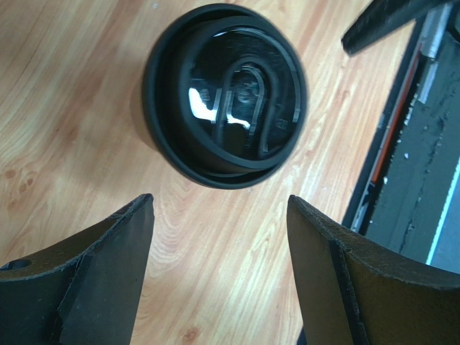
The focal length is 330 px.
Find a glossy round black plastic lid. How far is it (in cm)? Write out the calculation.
Pixel: (224, 98)
Opposite edges: (165, 32), (284, 161)
Size in the image = √((284 − 165)² + (161 − 32)²) = 176 px
True size ≈ 8.0 cm
Depth = focal length × true size ÷ size in the image = 330 × 8.0 ÷ 176 = 15.0 cm
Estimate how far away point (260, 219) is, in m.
0.29
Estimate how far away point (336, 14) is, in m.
0.31
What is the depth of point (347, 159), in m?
0.33
